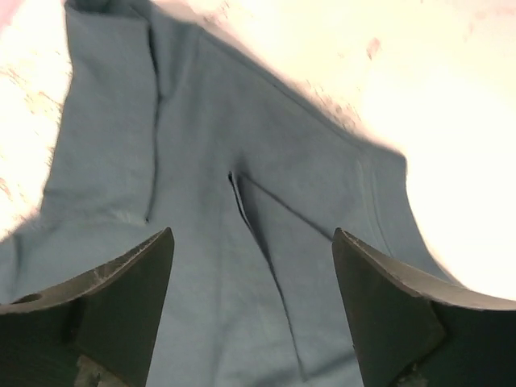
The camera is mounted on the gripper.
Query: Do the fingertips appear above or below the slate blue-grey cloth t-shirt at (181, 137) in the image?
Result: The fingertips appear below the slate blue-grey cloth t-shirt at (181, 137) in the image.
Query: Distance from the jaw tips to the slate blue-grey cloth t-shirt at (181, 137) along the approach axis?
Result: The slate blue-grey cloth t-shirt at (181, 137) is 11.4 cm ahead.
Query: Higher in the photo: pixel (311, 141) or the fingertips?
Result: In the photo, pixel (311, 141) appears higher than the fingertips.
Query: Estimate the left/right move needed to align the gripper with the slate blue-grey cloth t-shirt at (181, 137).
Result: 5.6 cm to the left, approximately.
